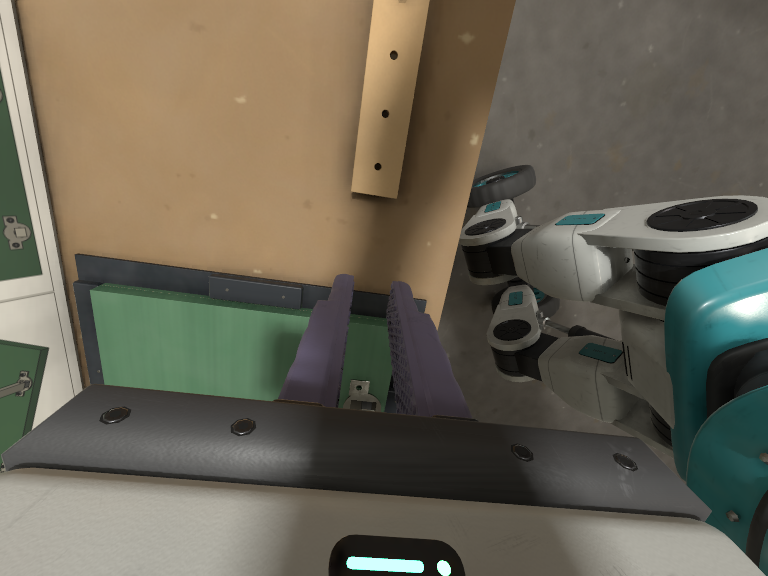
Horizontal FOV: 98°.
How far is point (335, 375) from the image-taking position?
0.106 metres

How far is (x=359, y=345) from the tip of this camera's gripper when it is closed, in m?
0.107

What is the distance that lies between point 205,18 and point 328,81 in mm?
91

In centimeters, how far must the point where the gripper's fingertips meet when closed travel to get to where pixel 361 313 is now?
10.6

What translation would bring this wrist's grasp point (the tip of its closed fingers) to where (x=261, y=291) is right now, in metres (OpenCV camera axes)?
(-0.098, -0.002, 0.084)

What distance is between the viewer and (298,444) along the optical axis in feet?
0.213

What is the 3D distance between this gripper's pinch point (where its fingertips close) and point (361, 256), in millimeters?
95

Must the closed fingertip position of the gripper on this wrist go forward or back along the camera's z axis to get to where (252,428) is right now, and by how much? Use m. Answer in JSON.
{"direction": "back", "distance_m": 0.141}

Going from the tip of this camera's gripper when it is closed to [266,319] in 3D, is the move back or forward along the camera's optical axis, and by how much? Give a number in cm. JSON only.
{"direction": "forward", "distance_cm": 8.2}

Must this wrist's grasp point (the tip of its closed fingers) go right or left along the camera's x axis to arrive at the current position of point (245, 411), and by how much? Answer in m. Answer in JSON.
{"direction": "left", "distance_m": 0.021}

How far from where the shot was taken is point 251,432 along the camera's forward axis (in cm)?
6.6

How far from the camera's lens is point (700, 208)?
41.8cm

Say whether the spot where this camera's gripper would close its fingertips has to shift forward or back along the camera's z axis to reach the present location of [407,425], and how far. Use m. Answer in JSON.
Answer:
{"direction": "back", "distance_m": 0.134}

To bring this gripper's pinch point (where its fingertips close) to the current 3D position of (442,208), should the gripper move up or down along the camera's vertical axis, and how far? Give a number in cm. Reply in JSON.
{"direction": "up", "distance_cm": 7.2}

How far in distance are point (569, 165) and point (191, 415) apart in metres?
1.245

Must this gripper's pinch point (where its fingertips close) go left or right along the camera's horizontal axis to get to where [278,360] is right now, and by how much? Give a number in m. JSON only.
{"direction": "left", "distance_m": 0.088}

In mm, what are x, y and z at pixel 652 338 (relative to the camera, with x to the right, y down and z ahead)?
(348, 65, 435)

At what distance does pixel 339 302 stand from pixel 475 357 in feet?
4.032

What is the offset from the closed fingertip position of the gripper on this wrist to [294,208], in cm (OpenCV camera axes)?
(-6.6, -7.1, 7.2)

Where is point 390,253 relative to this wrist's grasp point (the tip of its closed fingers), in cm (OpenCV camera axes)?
(1.4, -3.5, 8.8)
